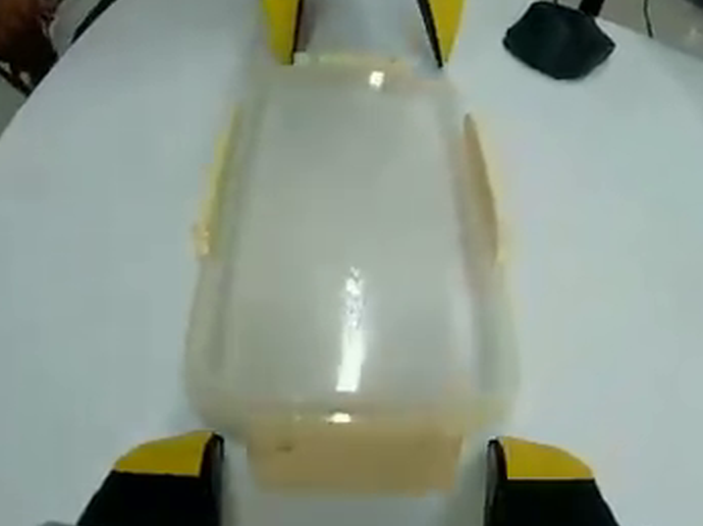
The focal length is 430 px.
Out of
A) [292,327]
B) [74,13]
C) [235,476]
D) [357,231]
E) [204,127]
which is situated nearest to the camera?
[235,476]

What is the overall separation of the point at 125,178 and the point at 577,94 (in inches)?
10.58

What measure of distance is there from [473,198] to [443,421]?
0.10m

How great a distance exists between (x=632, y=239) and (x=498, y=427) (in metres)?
0.12

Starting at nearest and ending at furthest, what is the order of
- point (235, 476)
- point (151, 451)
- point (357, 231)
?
point (151, 451) → point (235, 476) → point (357, 231)

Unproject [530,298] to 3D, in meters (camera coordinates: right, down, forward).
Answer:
(0.071, 0.015, 0.161)

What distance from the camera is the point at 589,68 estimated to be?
23.7 centimetres

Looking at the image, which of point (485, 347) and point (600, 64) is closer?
point (485, 347)

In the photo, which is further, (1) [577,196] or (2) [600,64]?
(2) [600,64]

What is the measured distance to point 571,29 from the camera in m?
0.23

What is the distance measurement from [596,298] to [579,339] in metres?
0.02

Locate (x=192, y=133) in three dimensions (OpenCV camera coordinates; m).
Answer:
(-0.078, -0.063, 0.194)

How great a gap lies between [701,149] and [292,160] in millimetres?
286

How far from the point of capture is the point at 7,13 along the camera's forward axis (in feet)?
1.20

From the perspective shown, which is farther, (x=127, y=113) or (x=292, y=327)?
(x=127, y=113)

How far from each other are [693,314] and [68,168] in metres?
0.32

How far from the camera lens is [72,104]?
0.20 meters

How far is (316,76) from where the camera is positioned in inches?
8.69

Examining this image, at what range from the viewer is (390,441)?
0.12 metres

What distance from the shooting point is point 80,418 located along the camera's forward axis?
0.12m

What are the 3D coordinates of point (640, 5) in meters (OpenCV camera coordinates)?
(2.014, -1.721, 2.055)

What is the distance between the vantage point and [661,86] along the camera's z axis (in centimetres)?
26.2

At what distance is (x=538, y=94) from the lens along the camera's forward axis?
0.23 meters
